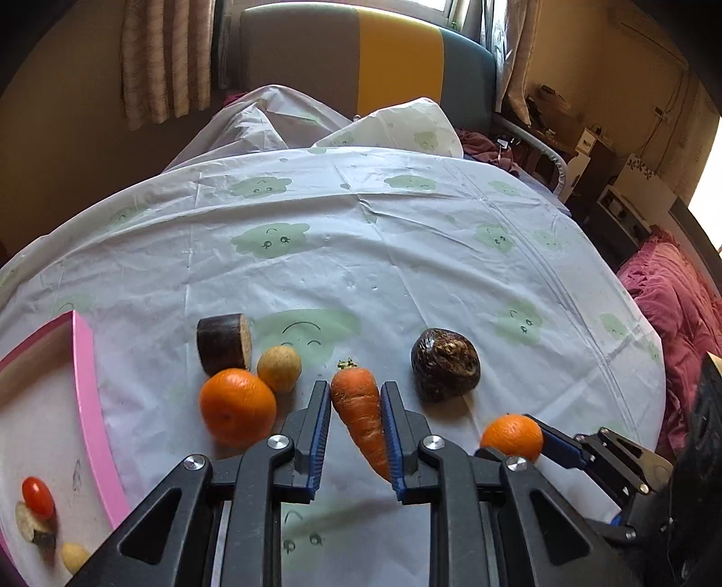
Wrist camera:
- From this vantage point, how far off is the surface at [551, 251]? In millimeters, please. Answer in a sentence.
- Measured from the camera, the surface at [551, 251] is 290 mm away.
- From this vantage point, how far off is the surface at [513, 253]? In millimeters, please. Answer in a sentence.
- Measured from the camera, the surface at [513, 253] is 271 mm away.
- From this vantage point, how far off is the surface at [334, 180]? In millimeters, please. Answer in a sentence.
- Measured from the camera, the surface at [334, 180] is 290 mm away.
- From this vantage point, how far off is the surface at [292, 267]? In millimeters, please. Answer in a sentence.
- Measured from the camera, the surface at [292, 267] is 211 mm away.
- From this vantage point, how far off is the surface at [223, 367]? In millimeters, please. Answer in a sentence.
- Measured from the camera, the surface at [223, 367] is 136 mm away.
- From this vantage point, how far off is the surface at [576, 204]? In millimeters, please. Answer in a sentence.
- Measured from the camera, the surface at [576, 204] is 1576 mm away.
